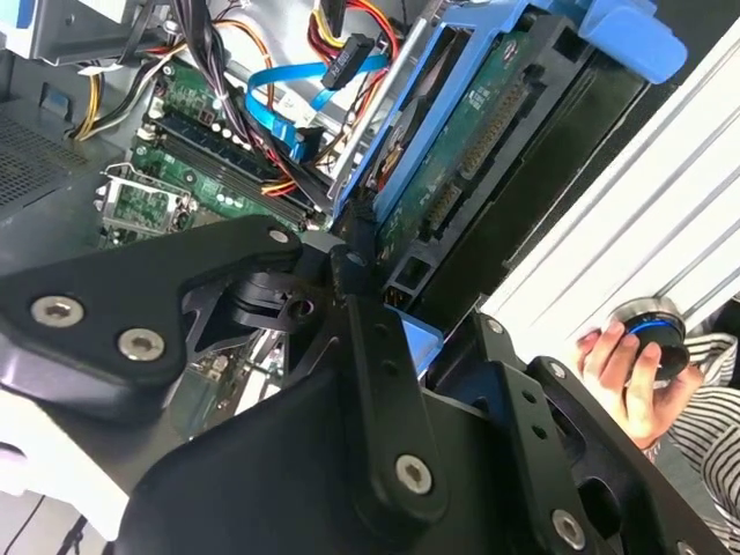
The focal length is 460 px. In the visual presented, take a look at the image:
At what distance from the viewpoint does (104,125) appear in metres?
0.361

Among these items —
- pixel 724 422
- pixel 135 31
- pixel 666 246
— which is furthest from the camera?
pixel 724 422

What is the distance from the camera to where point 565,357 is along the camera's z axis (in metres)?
0.480

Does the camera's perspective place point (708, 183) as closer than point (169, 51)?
No

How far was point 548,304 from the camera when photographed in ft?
1.476

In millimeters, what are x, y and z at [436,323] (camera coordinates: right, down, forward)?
(19, 13, 125)

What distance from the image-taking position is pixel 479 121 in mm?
104

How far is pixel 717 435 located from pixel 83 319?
88.3cm

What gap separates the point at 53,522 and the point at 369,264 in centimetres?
158.4

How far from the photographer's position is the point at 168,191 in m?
0.384

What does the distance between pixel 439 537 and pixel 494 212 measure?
0.072 m

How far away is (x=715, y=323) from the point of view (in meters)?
0.684

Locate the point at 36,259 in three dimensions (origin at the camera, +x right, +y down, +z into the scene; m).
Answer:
(-0.247, -0.012, 0.338)

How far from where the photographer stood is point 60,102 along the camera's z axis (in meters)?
0.371

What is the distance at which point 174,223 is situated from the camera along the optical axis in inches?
15.98

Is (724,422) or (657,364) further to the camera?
(724,422)

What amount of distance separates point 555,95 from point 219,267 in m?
0.077

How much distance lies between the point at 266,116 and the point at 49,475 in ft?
0.582

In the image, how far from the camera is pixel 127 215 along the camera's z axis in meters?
0.408

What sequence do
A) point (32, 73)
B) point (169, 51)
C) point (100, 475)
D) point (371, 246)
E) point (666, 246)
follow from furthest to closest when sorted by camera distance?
point (666, 246) → point (32, 73) → point (169, 51) → point (371, 246) → point (100, 475)

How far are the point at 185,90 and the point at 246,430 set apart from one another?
0.354m

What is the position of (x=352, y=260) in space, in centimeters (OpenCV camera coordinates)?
(-0.4, -0.4, 11.9)

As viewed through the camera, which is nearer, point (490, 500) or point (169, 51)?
point (490, 500)
